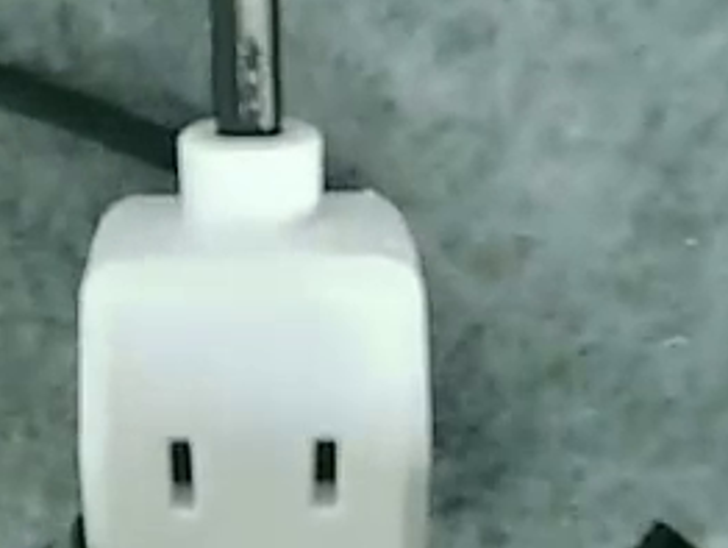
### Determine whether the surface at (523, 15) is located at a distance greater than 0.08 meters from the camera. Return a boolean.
true

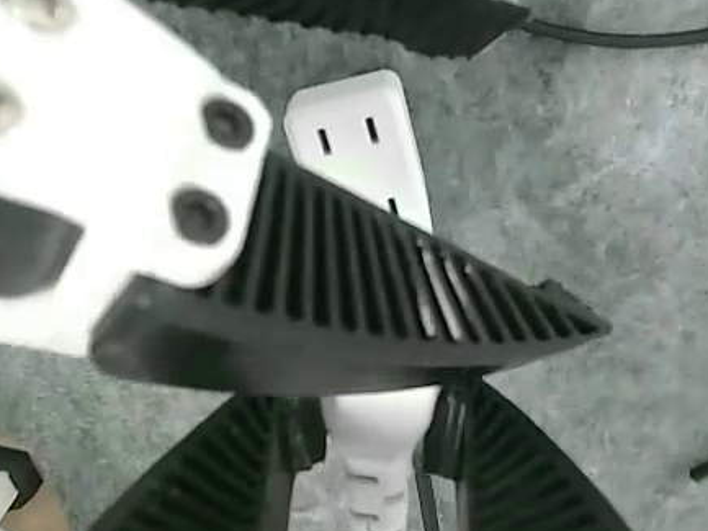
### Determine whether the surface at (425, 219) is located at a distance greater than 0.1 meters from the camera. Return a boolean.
true

